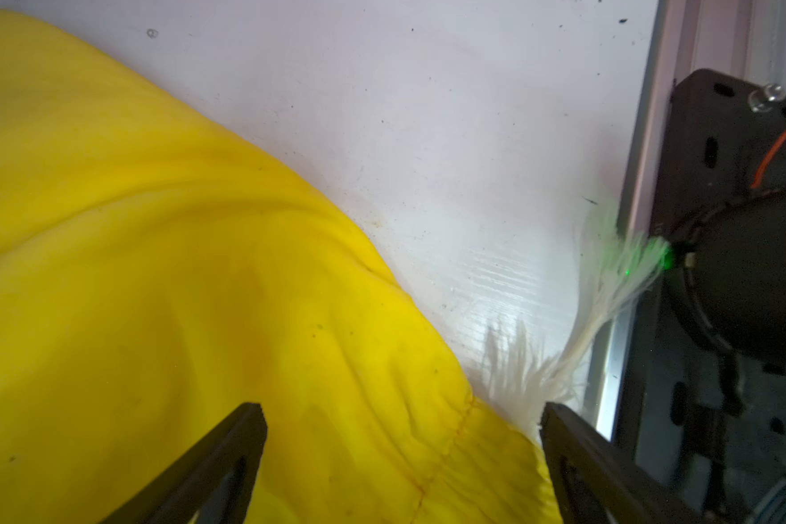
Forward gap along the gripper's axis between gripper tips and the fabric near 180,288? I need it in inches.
Approximately 1.6 inches.
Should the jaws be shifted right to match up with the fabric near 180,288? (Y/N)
N
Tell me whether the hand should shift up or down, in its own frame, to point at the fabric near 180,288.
Up.
